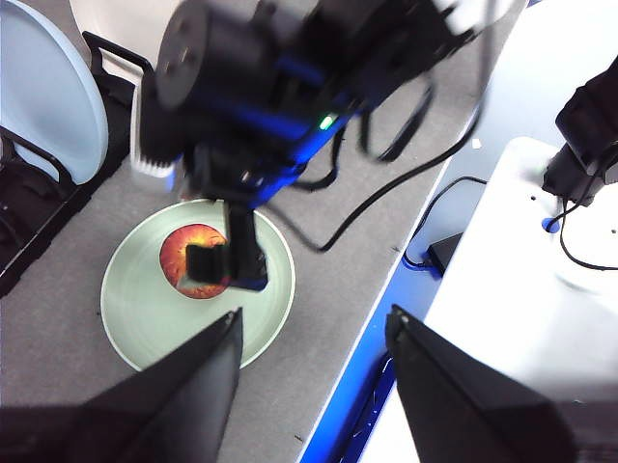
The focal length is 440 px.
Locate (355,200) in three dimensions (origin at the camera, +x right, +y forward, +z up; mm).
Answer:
(48, 526, 39)

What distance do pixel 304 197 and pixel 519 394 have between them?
0.457 m

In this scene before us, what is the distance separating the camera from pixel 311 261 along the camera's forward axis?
494 mm

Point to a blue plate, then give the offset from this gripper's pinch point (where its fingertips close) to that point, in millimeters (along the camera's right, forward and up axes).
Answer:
(48, 96), offset (-295, 362, 179)

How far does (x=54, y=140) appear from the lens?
0.511 metres

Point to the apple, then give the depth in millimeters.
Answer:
(175, 253), 428 millimeters

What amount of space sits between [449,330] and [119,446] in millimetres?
432

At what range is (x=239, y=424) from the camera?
42.6 cm

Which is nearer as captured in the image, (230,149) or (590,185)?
(230,149)

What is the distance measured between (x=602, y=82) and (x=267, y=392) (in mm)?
420

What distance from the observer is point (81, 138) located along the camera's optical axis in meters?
0.491

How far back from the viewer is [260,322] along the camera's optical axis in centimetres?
46.2

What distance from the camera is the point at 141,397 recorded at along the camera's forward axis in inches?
3.19

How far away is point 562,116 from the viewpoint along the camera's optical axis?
43.4cm

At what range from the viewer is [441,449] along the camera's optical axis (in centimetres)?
9.2

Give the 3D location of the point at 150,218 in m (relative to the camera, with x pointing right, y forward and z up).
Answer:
(-0.184, 0.489, 0.015)

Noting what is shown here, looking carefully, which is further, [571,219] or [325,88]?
[571,219]

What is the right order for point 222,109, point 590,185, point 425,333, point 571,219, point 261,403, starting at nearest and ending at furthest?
point 425,333 < point 222,109 < point 261,403 < point 590,185 < point 571,219

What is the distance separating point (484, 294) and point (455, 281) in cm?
3.2
